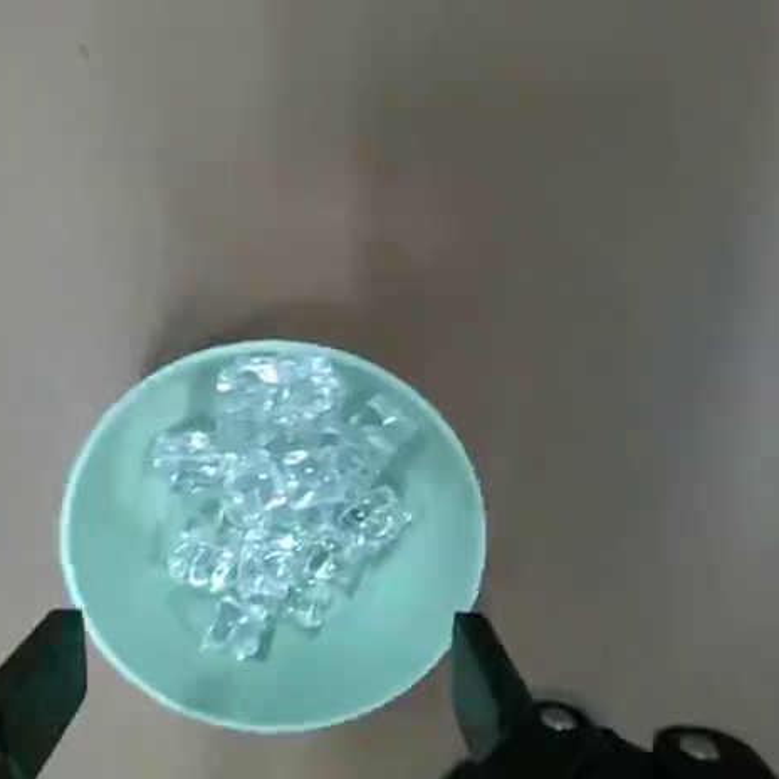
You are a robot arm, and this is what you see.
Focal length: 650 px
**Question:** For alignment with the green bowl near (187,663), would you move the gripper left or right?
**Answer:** Left.

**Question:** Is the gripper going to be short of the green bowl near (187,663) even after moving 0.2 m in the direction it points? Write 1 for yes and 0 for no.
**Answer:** 0

